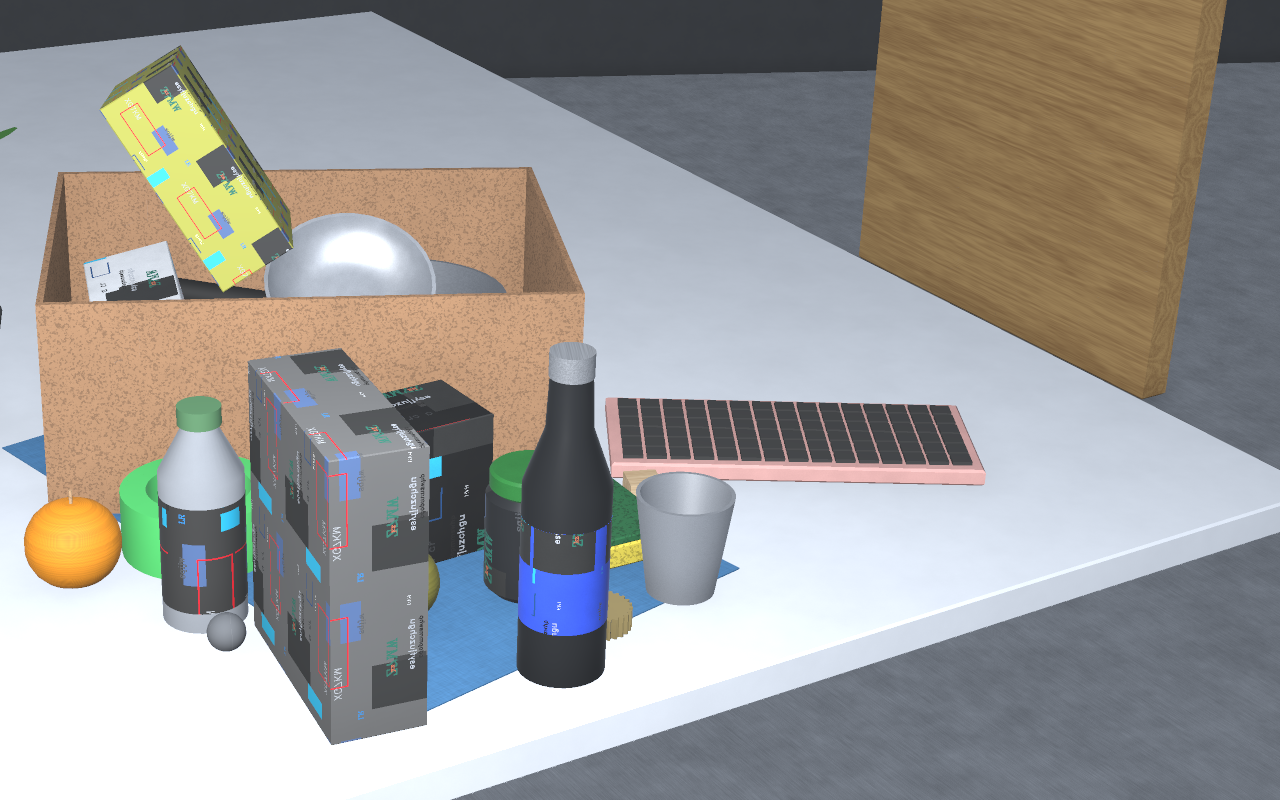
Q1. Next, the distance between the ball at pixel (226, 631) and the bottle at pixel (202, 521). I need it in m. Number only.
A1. 0.08

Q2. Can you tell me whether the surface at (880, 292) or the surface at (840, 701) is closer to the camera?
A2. surface at (880, 292)

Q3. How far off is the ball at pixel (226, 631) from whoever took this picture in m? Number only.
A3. 1.50

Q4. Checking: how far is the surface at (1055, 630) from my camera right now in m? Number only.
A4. 2.92

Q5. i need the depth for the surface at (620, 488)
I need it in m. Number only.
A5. 1.71

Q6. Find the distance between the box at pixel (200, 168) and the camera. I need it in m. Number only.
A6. 1.68

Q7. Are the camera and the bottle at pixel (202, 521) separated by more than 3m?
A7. No

